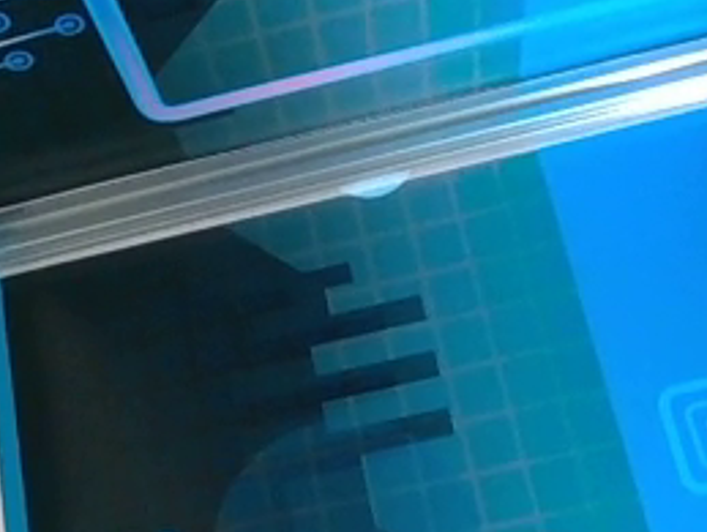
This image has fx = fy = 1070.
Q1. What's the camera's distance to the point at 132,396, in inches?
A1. ~30.0 in

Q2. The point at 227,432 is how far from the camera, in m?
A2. ~0.744 m

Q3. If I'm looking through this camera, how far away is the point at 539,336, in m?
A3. ~0.750 m

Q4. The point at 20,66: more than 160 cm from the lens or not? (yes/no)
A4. no

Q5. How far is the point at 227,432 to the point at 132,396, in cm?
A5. ~7.8 cm

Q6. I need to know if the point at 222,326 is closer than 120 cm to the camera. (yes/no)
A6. yes

